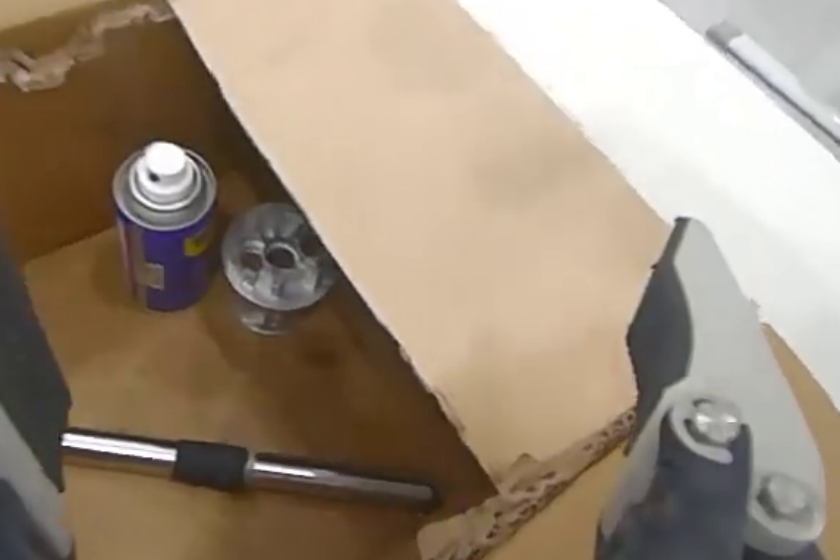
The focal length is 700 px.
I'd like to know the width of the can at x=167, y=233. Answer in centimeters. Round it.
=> Somewhere near 4 centimeters.
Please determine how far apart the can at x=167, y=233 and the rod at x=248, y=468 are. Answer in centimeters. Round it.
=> Around 12 centimeters.
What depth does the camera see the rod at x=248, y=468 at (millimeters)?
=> I'd say 318 millimeters.
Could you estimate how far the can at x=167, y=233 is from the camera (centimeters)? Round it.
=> 30 centimeters, roughly.
